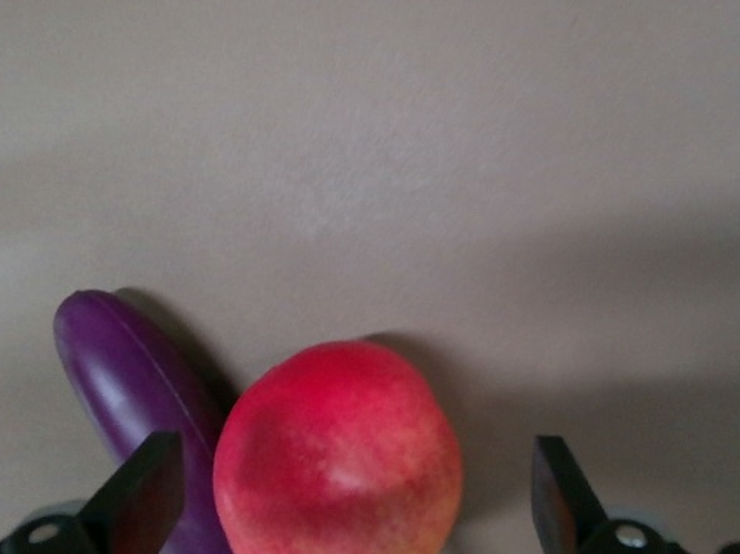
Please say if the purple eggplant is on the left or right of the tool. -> left
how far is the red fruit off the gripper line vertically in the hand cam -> 3 millimeters down
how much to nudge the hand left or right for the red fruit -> 6 millimeters left
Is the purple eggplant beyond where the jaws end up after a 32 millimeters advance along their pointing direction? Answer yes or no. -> yes
